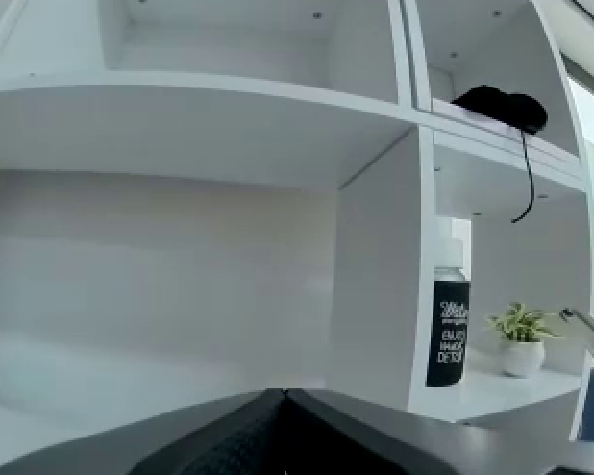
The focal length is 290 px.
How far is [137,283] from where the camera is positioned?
0.451 m

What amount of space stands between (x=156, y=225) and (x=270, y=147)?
276 mm

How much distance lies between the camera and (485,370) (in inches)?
11.86

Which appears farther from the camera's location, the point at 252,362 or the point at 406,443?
the point at 252,362

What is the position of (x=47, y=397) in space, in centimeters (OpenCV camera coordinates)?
(-45.9, 29.5, 38.5)

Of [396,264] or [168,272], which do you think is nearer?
[396,264]

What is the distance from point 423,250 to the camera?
22.5 centimetres

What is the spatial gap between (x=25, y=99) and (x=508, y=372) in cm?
57.7

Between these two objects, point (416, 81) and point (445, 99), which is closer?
point (416, 81)

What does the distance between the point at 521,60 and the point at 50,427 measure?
38.59 inches

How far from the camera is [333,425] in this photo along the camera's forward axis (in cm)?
7.7

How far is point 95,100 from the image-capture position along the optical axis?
211 millimetres

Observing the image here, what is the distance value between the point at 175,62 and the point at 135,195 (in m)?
0.248

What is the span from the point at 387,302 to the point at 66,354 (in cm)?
53.6

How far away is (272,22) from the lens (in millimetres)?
460

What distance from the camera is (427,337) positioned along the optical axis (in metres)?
0.217

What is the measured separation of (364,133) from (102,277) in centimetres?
46.5

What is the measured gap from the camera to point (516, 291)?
1.250 feet

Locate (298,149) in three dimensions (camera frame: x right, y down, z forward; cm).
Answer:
(0.3, -9.6, 30.8)

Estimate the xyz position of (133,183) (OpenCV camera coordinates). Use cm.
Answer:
(-28.6, -9.7, 46.4)

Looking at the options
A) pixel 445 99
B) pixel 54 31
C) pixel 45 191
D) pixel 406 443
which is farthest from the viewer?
pixel 445 99

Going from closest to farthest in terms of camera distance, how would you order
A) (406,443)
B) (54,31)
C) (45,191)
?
(406,443) → (54,31) → (45,191)

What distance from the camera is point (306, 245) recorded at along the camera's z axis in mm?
520
